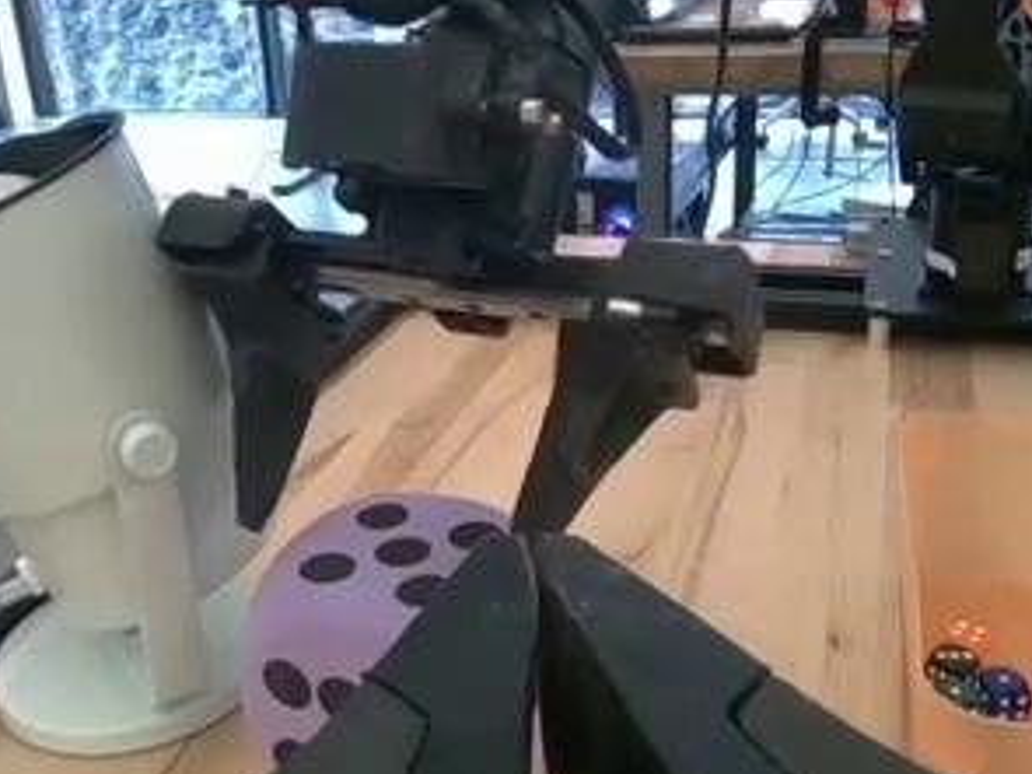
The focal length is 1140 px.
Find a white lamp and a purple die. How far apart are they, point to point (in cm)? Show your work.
White lamp: pixel (15, 309), depth ~ 32.7 cm
Purple die: pixel (355, 576), depth ~ 33.0 cm
Gap in the image plane ~ 12.5 cm
Depth gap = 33.0 - 32.7 = 0.3 cm
Distance = sqrt(gap in the image plane**2 + depth gap**2) = sqrt(12.5**2 + 0.3**2) = 12.5 cm
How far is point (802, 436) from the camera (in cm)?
57.4
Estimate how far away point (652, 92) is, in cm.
195.9
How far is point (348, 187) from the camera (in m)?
0.32
